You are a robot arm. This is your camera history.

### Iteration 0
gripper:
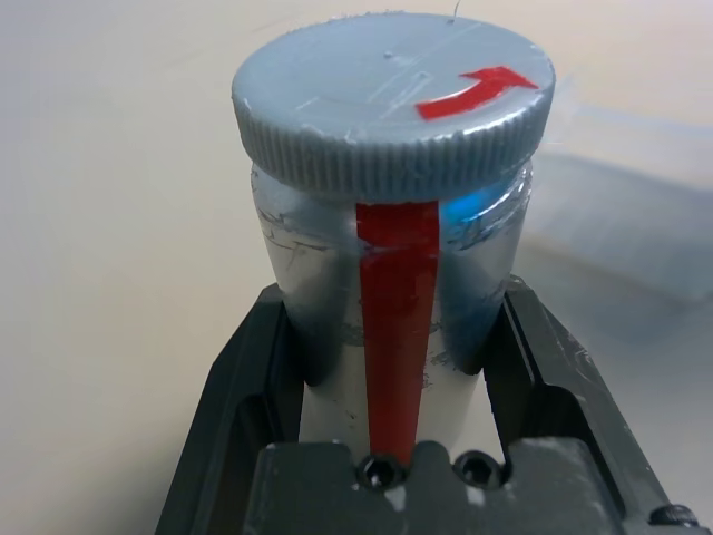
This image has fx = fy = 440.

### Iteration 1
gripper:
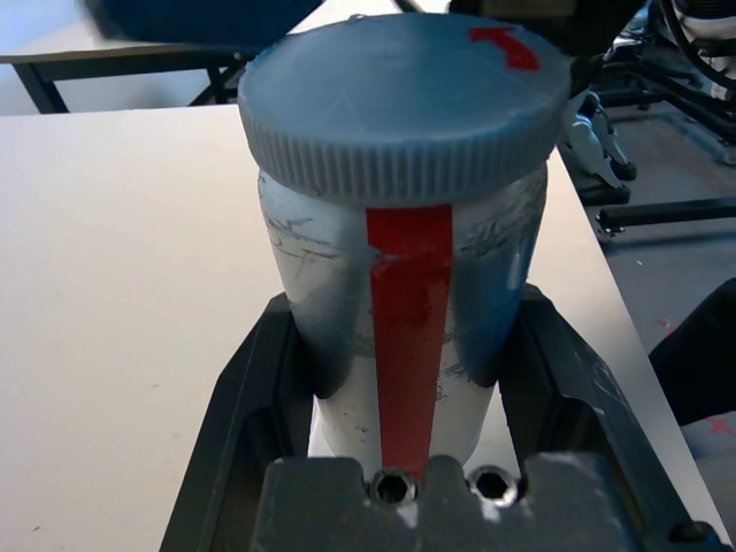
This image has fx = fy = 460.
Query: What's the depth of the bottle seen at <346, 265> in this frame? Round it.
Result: Around 7 centimeters
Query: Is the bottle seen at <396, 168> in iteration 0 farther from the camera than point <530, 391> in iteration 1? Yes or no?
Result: No
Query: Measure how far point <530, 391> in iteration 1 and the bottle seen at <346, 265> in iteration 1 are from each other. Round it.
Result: Around 4 centimeters

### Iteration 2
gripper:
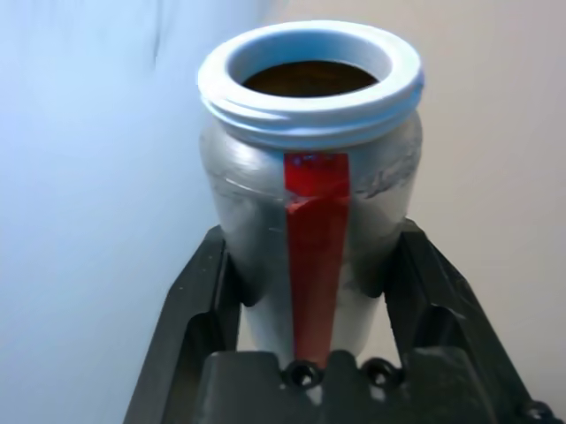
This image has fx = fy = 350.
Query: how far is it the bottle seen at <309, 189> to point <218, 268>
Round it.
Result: Around 4 centimeters

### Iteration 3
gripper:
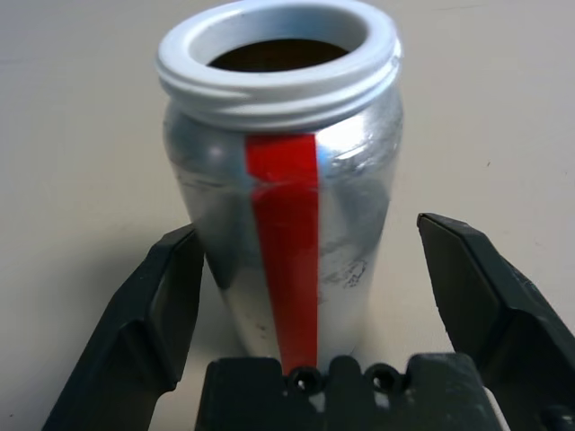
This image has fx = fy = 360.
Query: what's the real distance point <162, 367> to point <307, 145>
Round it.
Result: Around 6 centimeters
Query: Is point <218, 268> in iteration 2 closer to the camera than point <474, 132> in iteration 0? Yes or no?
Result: No
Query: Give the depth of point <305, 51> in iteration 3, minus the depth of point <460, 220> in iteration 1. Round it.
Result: 2 centimeters
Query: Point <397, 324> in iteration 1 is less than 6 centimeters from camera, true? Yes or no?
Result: No
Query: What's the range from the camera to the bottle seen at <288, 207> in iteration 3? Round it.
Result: Around 7 centimeters
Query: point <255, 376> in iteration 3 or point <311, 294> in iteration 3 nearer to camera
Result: Point <255, 376> in iteration 3
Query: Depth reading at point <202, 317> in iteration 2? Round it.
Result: Around 8 centimeters
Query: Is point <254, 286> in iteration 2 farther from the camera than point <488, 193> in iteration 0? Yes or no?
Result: Yes
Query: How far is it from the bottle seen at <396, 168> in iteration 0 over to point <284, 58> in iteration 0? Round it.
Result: Around 3 centimeters
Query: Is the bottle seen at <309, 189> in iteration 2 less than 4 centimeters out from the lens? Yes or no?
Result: No
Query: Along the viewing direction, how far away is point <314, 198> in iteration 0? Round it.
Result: Around 7 centimeters
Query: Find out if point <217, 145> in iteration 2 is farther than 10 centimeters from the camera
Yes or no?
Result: No
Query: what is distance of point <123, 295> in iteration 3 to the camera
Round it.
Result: Around 8 centimeters
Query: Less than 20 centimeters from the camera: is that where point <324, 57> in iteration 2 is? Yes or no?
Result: Yes
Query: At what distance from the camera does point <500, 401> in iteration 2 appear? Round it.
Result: Around 6 centimeters
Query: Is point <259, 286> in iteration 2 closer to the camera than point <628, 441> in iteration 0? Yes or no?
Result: No
